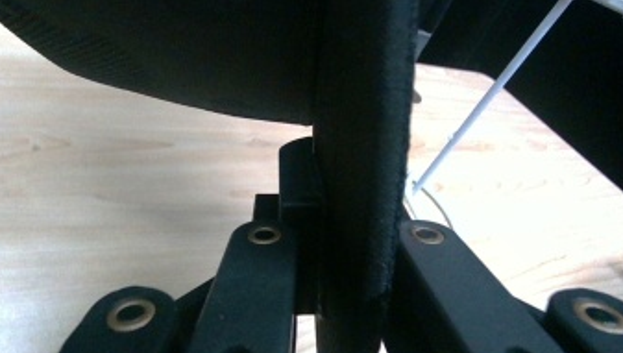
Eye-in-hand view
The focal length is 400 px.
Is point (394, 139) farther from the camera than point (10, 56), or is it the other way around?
point (10, 56)
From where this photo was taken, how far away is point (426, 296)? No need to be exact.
~64 mm
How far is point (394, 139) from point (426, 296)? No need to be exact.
~25 mm
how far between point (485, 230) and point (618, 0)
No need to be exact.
~238 mm
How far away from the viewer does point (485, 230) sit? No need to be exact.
~379 mm
